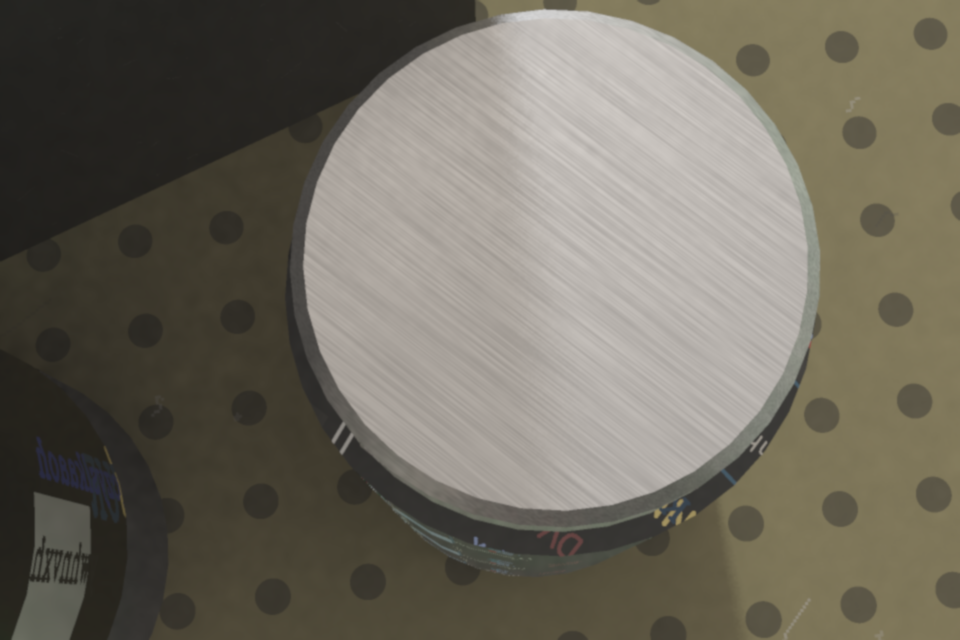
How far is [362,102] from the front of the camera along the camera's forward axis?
0.21 m

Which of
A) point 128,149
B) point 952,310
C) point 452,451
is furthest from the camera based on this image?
point 952,310

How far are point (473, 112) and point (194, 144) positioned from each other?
0.16m

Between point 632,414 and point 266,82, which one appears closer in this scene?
point 632,414

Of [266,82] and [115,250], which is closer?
[266,82]

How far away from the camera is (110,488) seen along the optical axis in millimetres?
303

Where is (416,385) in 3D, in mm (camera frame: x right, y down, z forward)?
(-8, 8, 201)

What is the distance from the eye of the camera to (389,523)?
1.147ft

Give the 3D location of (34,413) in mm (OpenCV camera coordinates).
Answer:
(-76, 16, 267)

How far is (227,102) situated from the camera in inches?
13.22

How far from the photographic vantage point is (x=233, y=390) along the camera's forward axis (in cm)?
35.6

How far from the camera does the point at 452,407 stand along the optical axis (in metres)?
0.20

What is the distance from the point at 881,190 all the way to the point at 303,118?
0.445 feet

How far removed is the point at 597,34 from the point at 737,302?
0.04m

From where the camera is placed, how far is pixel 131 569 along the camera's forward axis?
0.31m

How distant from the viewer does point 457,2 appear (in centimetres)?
34.4

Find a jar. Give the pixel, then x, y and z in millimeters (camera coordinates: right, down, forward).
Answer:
(552, 287), at (9, -4, 203)

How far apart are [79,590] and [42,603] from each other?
0.069ft
